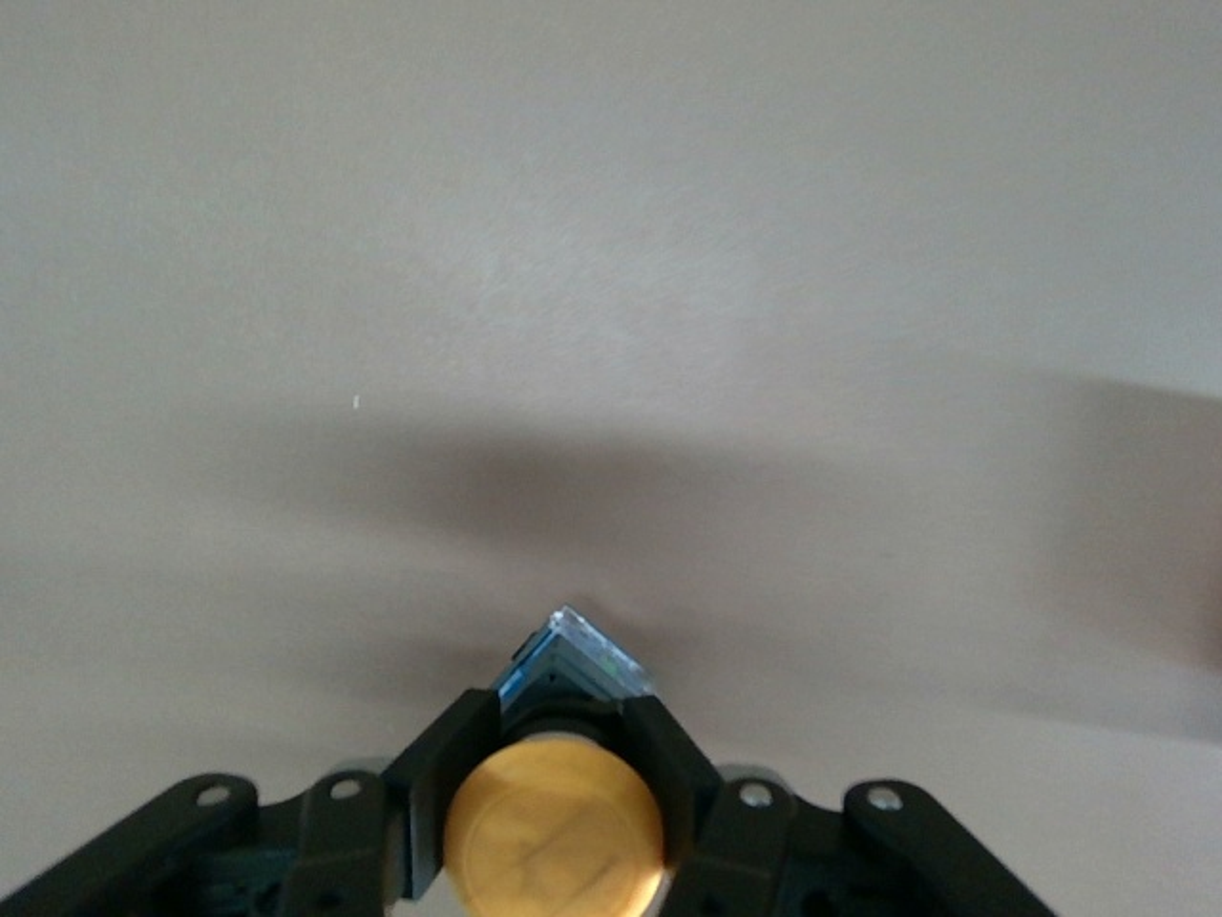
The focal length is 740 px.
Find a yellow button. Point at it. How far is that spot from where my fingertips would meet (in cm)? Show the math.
Where the fingertips would meet: pixel (567, 730), depth ≈ 16.4 cm
Yellow button: pixel (554, 826), depth ≈ 12.2 cm
Forward = object depth - fingertip depth = 12.2 - 16.4 = -4.2 cm
Right of the fingertips ≈ 0.1 cm
Down from the fingertips ≈ 0.1 cm
Total distance = √(forward² + right² + down²) = √((-4.2)² + 0.1² + 0.1²) = 4.2 cm
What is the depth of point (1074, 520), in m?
0.234
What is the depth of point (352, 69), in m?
0.211
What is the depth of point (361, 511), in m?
0.225
